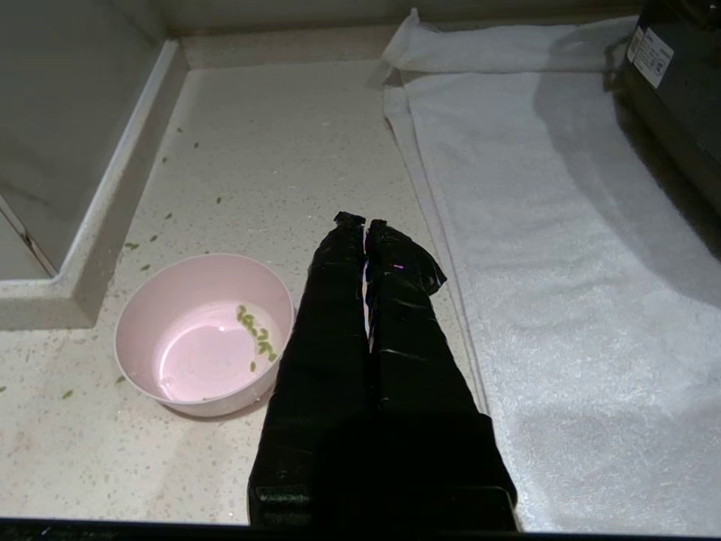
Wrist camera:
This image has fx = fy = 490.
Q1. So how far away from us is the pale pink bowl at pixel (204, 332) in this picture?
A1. 35.5 cm.

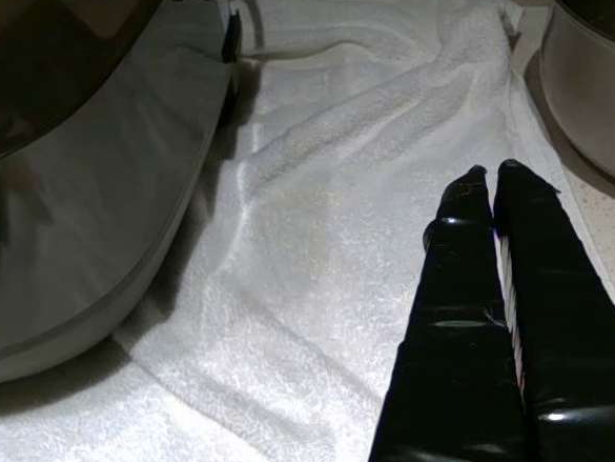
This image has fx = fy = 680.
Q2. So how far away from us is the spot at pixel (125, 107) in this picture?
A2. 31.4 cm.

